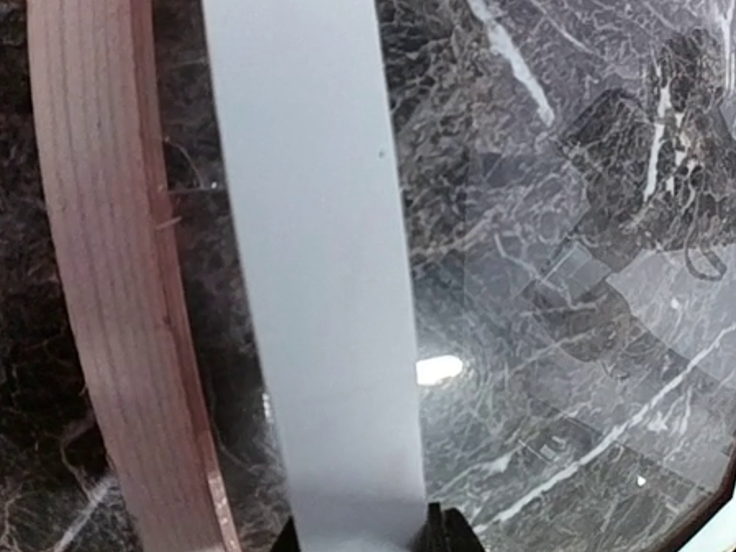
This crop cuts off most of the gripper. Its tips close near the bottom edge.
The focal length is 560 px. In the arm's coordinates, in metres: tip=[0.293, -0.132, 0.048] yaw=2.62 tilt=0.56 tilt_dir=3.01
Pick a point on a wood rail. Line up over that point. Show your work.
Wood rail: at (99, 169)
Going straight down, the gripper lands at: (376, 534)
Error right in the image ≈ -0.035 m
Error up in the image ≈ 0.067 m
Image right, in the arm's axes = (cos(yaw), sin(yaw)) = (cos(2.62), sin(2.62)) = (-0.867, 0.498)
Image up, in the arm's axes = (-sin(yaw), cos(yaw)) = (-0.498, -0.867)
Move = error right × image right + error up × image up = -0.035 × (-0.867, 0.498) + 0.067 × (-0.498, -0.867) = (-0.003, -0.076) m
Target = tip + move = (0.293, -0.132) + (-0.003, -0.076) = (0.290, -0.208) m
Distance to move = √((-0.003)² + (-0.076)²) = 0.076 m
Lined up already (within 0.02 m)? 0.076 ≥ 0.02, so no
